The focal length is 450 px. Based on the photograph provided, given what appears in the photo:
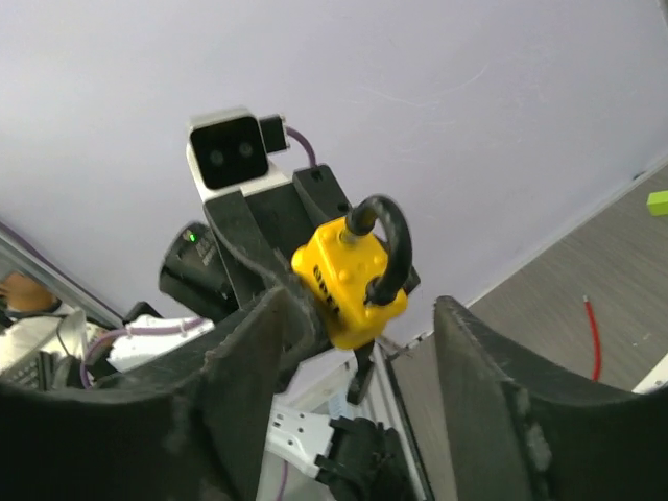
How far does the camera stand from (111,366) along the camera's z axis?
0.502 m

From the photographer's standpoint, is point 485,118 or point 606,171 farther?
point 606,171

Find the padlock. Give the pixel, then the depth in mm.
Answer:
(349,287), 169 mm

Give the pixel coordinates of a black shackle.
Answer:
[391,244]

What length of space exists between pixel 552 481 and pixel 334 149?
0.683 m

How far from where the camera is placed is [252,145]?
28.2 cm

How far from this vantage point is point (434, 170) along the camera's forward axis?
2.446ft

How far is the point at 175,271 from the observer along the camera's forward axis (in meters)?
0.331

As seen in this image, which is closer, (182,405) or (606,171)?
(182,405)

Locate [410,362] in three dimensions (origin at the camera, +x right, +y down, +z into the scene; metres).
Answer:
(0.134, 0.195, 0.776)

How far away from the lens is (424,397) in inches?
27.64

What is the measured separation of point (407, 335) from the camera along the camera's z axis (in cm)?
88.5

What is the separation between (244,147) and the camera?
28.0 cm

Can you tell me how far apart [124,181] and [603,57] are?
77.6cm

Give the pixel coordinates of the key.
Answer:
(361, 371)

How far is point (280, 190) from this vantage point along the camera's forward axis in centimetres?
27.1

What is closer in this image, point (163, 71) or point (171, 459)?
point (171, 459)

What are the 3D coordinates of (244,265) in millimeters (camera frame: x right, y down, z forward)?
(-46, 8, 240)

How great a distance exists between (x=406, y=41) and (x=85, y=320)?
2.186 feet

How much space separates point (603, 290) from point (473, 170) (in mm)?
280
